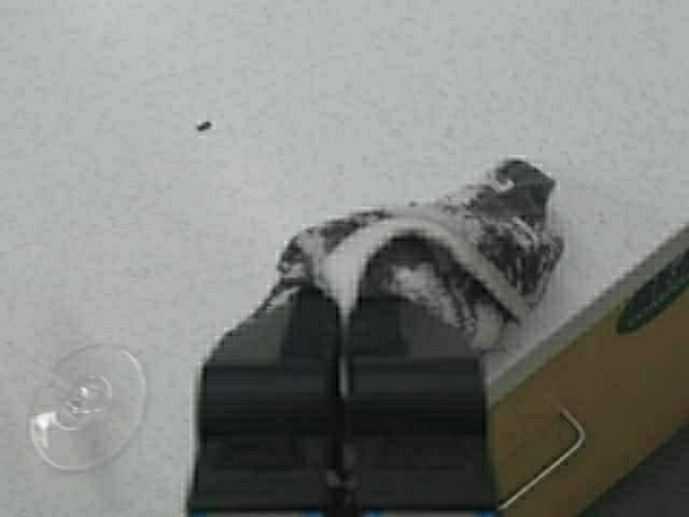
<question>Which is further off, pixel (590, 459) or pixel (668, 184)?
1. pixel (668, 184)
2. pixel (590, 459)</question>
<answer>2.</answer>
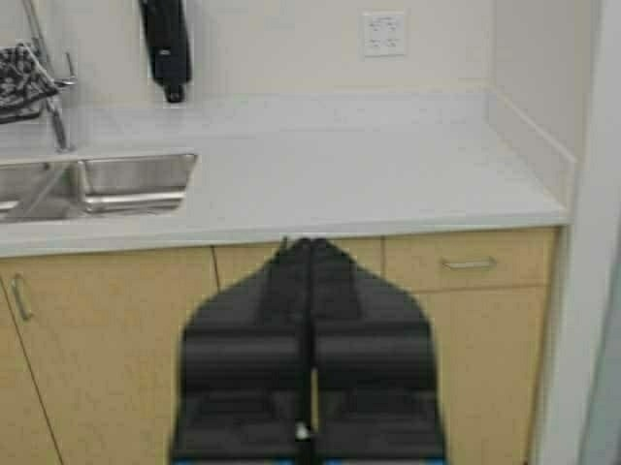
<question>Which is further off, pixel (273, 169) or pixel (166, 139)?
1. pixel (166, 139)
2. pixel (273, 169)</question>
<answer>1.</answer>
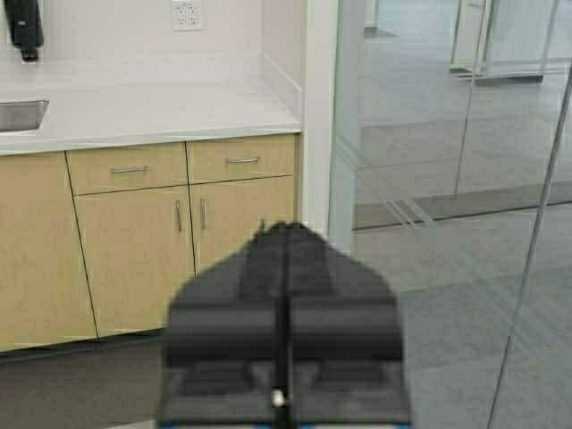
<question>Which is further off, pixel (123, 411) or pixel (267, 37)?
1. pixel (123, 411)
2. pixel (267, 37)</question>
<answer>2.</answer>
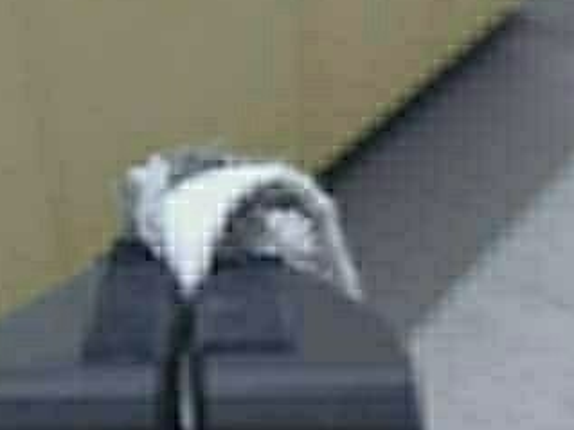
<question>Which is further off, pixel (517, 114) or pixel (315, 67)?
1. pixel (315, 67)
2. pixel (517, 114)</question>
<answer>2.</answer>
